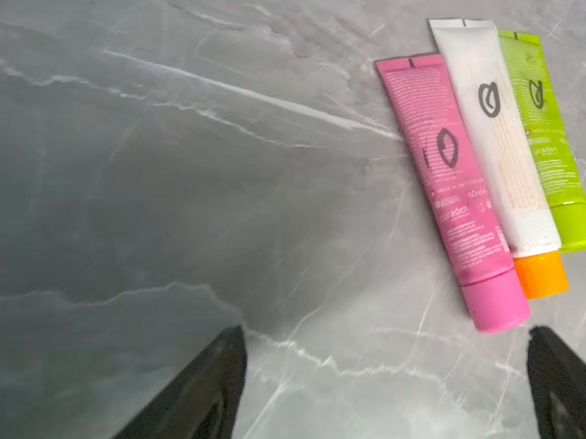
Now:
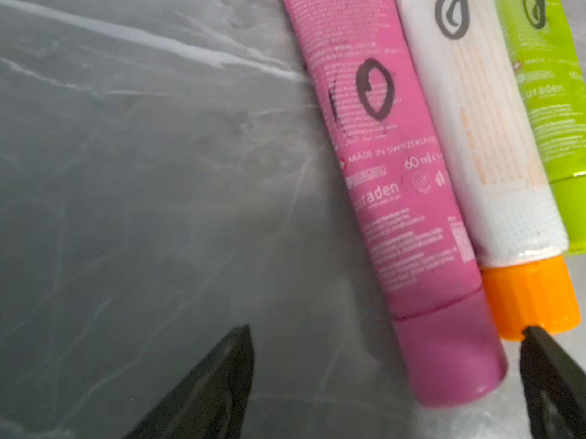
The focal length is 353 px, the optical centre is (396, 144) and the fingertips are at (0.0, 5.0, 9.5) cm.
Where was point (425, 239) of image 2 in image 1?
[485, 238]
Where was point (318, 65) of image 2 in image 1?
[414, 132]
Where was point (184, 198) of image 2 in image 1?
[338, 211]
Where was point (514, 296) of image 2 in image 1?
[532, 273]
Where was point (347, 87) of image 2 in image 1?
[433, 147]
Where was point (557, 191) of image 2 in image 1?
[554, 213]
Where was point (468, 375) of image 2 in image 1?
[508, 315]
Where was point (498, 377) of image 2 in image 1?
[524, 316]
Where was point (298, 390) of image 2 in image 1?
[408, 327]
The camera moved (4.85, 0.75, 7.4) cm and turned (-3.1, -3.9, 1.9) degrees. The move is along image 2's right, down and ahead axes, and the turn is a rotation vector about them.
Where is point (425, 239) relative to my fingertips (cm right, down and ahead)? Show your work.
In image 1: (485, 238)
Lens distortion: small
Corrected for the turn = (485, 238) rotated by (3.1, 3.9, -1.9) degrees = (513, 216)
Shift in x = 513 - 425 = 88 px
Pixels from centre = 513 - 396 = 117 px
Depth = (focal length · move right - pixels from centre · move ahead) / shift = (353 · 4.85 - 117 · 7.4) / 88 = (1712.05 - 865.8) / 88 = 846.25 / 88 = 9.6 cm
Right of the camera ≈ 0.8 cm
Down from the camera ≈ 2.4 cm
From the fingertips = (right, down, depth) - fingertips = (0.8, 2.4, 9.6) - (0.0, 5.0, 9.5) = (0.8, -2.6, 0.1) cm
Between the fingers? no
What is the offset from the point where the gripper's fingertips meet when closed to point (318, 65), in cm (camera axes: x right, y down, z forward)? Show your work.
In image 1: (414, 132)
Lens distortion: small
Corrected for the turn = (414, 132) rotated by (3.1, 3.9, -1.9) degrees = (438, 112)
Shift in x = 438 - 318 = 120 px
Pixels from centre = 438 - 396 = 42 px
Depth = (focal length · move right - pixels from centre · move ahead) / shift = (353 · 4.85 - 42 · 7.4) / 120 = (1712.05 - 310.8) / 120 = 1401.25 / 120 = 11.7 cm
Right of the camera = (x - centre x) · depth / focal length = (318 - 396) · 11.7 / 353 = -2.6 cm
Down from the camera = (y - centre y) · depth / focal length = (65 - 144) · 11.7 / 353 = -2.6 cm
From the fingertips = (right, down, depth) - fingertips = (-2.6, -2.6, 11.7) - (0.0, 5.0, 9.5) = (-2.6, -7.6, 2.2) cm
Between the fingers? no
